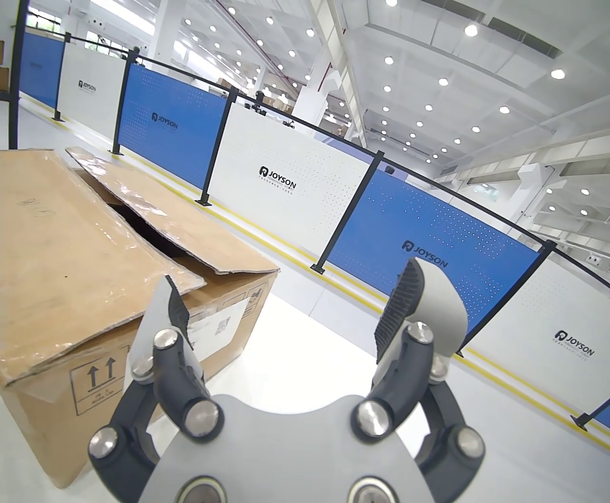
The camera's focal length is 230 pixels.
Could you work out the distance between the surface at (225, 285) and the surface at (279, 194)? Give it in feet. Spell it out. Seven feet.
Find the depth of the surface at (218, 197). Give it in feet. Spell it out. Eight feet.
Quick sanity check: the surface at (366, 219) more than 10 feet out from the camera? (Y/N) N.
